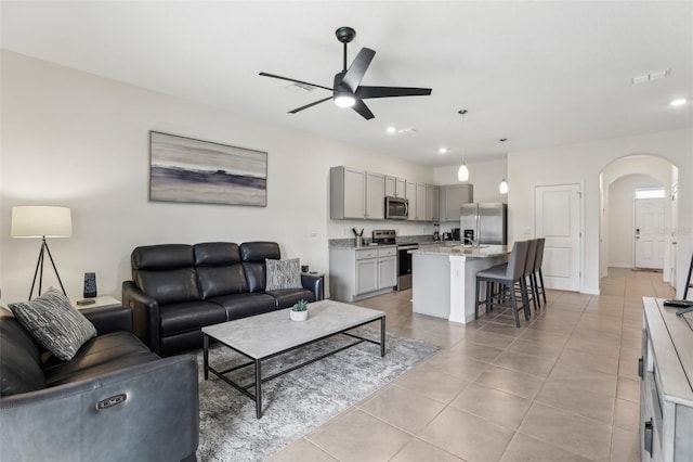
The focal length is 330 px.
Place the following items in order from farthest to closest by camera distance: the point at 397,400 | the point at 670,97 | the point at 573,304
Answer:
the point at 573,304 > the point at 670,97 > the point at 397,400

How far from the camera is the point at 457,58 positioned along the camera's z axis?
288cm

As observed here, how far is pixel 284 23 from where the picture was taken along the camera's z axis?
2408mm

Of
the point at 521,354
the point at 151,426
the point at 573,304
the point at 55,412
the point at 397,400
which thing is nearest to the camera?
the point at 55,412

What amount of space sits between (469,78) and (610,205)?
8.84 m

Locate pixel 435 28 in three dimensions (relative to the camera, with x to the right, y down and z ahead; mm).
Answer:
(668, -1510, 2443)

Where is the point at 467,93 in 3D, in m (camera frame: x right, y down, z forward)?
(1.36, -1.54, 3.68)

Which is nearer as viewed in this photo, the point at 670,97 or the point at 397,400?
the point at 397,400

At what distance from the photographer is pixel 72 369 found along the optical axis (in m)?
1.86

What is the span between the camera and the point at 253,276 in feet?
13.2

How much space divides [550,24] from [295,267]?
3469mm

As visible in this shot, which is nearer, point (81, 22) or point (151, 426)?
point (151, 426)

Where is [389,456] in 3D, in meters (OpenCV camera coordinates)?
(0.23, 1.21, 1.76)

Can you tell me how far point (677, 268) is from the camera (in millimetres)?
5117

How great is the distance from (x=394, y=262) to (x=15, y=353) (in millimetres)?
5232

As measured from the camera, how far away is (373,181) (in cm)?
604

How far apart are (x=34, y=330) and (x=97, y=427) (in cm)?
105

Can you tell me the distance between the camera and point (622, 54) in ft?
9.23

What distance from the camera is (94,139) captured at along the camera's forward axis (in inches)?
127

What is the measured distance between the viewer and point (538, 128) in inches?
195

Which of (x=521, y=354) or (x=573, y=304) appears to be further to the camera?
(x=573, y=304)

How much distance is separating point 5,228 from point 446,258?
4541 mm

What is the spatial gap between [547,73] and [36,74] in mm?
4715
